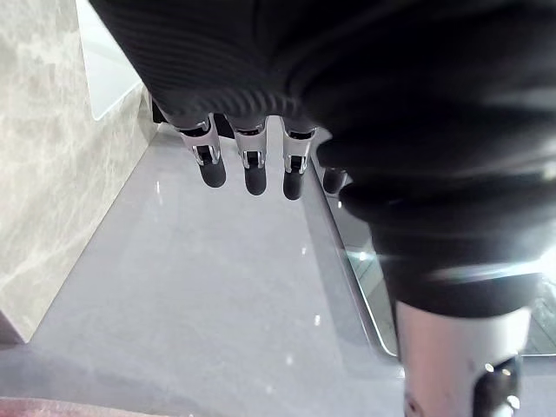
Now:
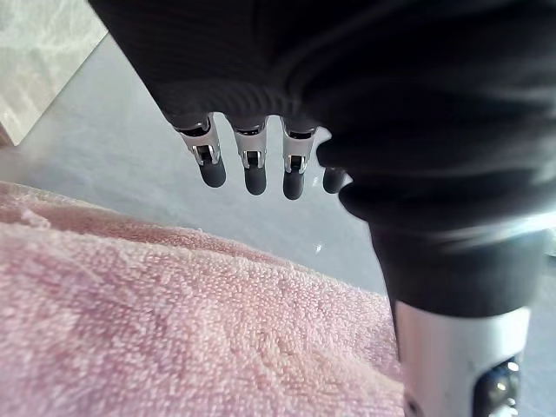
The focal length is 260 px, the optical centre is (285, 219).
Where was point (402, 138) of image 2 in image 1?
on the gripper
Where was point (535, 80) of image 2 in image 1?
on the gripper
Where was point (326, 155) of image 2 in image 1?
on the gripper
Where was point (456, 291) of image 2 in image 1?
on the gripper
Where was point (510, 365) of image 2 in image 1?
on the gripper
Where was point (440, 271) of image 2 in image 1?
on the gripper
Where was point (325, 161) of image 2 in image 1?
on the gripper
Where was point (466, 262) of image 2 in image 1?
on the gripper
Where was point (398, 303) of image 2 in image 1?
on the gripper
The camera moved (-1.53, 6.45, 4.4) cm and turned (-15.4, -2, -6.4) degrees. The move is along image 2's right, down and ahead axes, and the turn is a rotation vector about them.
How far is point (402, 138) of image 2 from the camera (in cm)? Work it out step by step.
In image 1: it moves with the camera, so can't triangulate
Depth by eye: about 4.7 cm
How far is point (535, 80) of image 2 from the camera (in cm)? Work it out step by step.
In image 1: it moves with the camera, so can't triangulate
Depth by eye: about 3.7 cm
